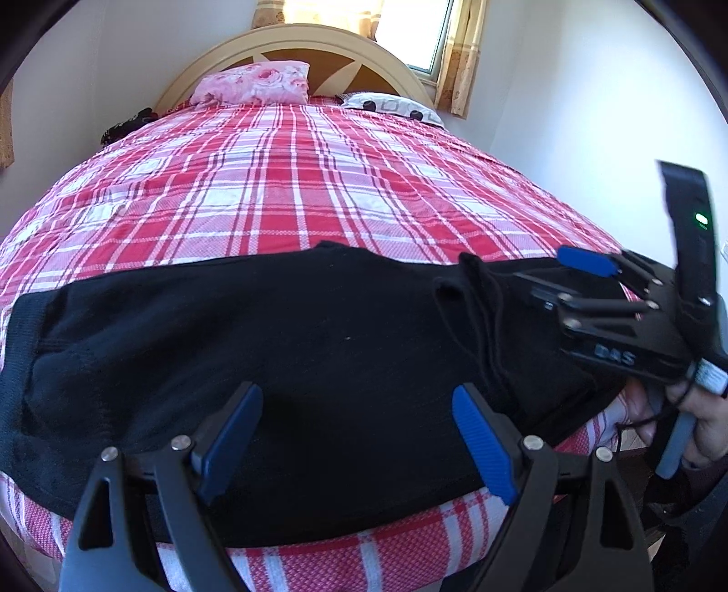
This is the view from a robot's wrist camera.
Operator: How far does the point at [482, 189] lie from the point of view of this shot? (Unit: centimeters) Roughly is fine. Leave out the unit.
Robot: 46
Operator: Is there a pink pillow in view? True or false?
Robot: True
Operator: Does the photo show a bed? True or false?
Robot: True
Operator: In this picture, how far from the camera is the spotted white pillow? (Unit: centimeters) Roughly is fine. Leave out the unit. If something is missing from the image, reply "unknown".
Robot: 121
